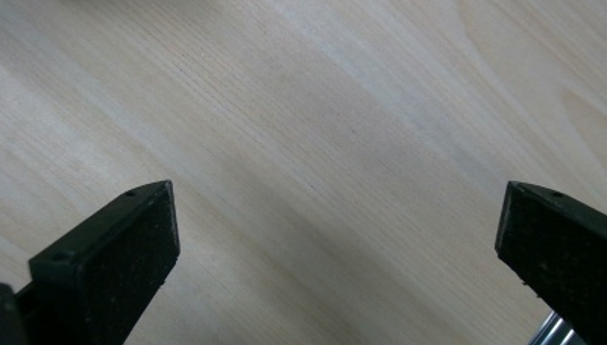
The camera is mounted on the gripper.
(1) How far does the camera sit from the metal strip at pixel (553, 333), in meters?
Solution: It's about 0.150 m away.
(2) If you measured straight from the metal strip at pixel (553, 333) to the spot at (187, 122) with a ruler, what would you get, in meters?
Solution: ~0.190 m
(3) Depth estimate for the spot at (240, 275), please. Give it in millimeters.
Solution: Approximately 141 mm.
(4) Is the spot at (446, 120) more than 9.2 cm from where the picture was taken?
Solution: Yes.
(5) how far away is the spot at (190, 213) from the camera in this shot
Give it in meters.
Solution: Close to 0.140 m.
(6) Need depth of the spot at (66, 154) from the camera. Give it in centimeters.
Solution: Depth: 13.6 cm.
